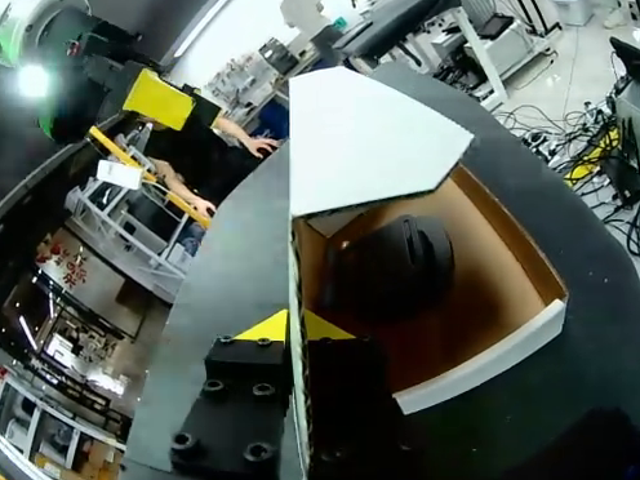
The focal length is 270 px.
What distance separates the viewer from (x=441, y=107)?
0.269 meters

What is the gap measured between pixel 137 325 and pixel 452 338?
14.593 feet

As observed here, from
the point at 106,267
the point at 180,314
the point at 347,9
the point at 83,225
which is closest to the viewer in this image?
the point at 180,314

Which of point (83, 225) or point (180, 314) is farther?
point (83, 225)

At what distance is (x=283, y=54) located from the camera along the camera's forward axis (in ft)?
11.446

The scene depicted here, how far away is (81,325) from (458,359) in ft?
19.590

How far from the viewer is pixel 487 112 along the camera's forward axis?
0.688ft

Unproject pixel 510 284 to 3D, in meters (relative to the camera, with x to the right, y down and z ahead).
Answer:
(0.103, 0.026, 0.120)

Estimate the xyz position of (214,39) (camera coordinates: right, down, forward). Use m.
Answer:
(-1.757, -3.435, 3.495)

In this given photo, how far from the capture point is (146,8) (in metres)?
2.211

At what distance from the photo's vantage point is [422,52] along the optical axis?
1734 mm

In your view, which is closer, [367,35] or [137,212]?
[367,35]

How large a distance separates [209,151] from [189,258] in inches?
74.82

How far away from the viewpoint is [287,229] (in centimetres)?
36.8

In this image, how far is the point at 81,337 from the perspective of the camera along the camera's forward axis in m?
3.506

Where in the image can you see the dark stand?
(391, 266)

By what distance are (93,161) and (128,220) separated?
158.5 cm

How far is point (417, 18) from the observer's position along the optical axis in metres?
0.857
